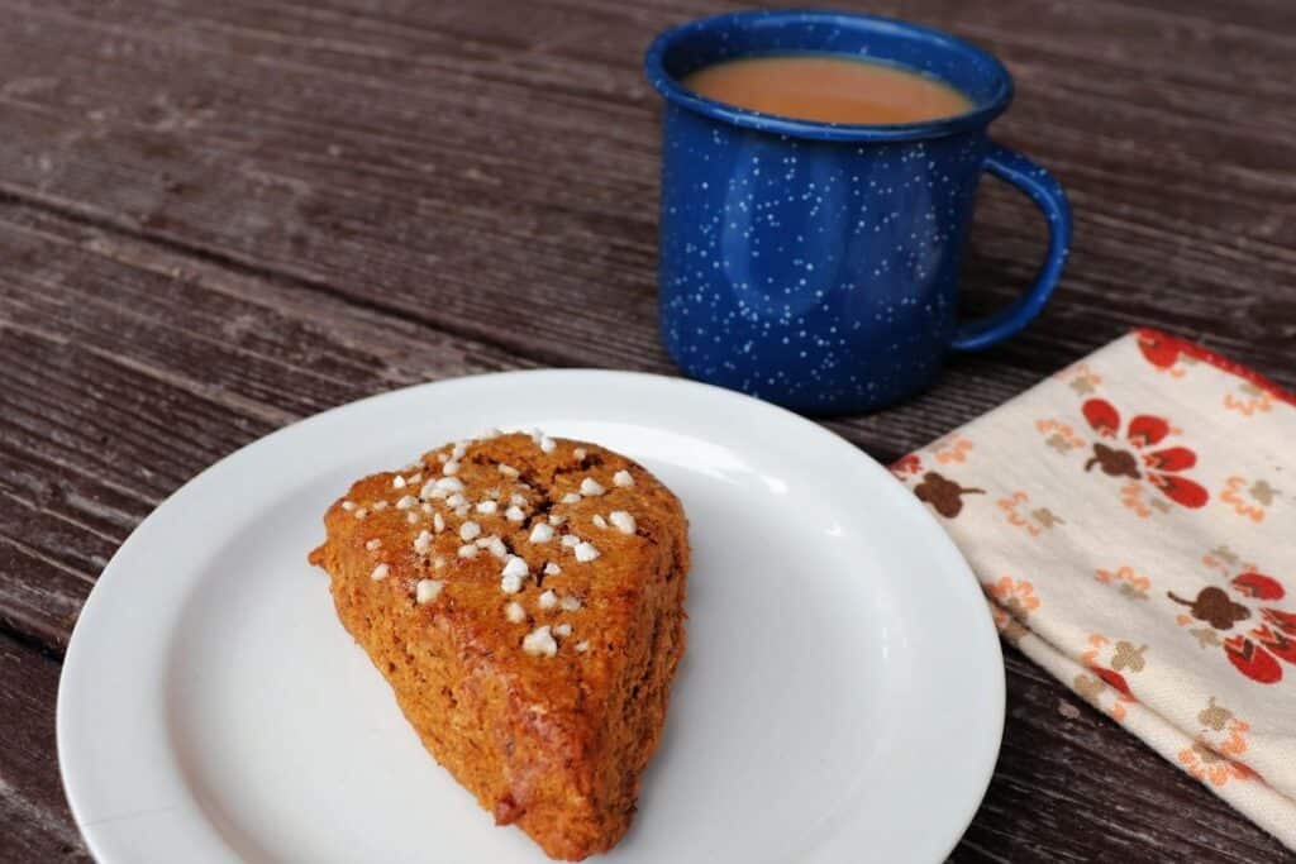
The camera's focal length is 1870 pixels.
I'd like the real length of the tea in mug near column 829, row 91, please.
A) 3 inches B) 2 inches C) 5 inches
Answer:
A) 3 inches
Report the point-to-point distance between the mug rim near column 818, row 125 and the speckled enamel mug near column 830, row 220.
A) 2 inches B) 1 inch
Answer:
B) 1 inch
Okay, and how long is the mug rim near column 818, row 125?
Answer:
3 inches
